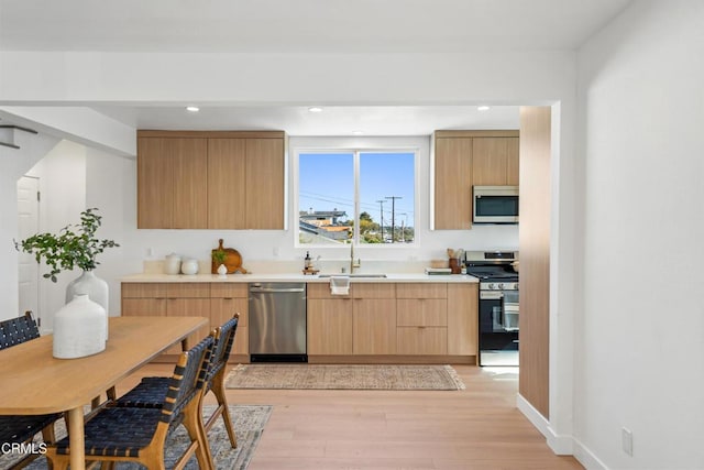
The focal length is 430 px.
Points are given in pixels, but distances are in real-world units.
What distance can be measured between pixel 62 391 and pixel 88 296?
74 centimetres

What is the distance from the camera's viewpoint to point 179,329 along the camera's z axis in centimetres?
264

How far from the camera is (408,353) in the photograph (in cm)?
441

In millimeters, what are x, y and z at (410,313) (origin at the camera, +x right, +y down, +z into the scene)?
(597, 792, 4410)

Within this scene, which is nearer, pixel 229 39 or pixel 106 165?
pixel 229 39

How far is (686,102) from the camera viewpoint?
174 centimetres

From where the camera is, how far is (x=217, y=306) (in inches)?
175

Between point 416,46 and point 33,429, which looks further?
point 416,46

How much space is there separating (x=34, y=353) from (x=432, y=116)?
11.4ft

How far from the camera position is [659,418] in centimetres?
189

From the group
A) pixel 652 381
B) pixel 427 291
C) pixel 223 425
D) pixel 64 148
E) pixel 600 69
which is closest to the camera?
pixel 652 381

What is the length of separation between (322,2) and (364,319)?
3.05 m

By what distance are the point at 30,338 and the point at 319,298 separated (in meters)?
2.43

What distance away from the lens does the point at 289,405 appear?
340 cm

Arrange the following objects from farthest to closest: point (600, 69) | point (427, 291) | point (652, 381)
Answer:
point (427, 291) > point (600, 69) > point (652, 381)

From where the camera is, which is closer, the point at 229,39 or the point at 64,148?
the point at 229,39

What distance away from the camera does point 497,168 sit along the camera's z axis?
15.5 ft

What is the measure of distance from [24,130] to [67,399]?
12.0 ft

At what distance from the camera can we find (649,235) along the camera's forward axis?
196cm

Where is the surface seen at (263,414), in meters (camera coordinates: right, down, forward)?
(-0.66, 1.33, 3.22)

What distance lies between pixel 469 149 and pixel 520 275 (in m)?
1.89

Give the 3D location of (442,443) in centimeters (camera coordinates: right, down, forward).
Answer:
(58, 134, 280)

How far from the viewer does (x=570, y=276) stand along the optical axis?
8.74ft
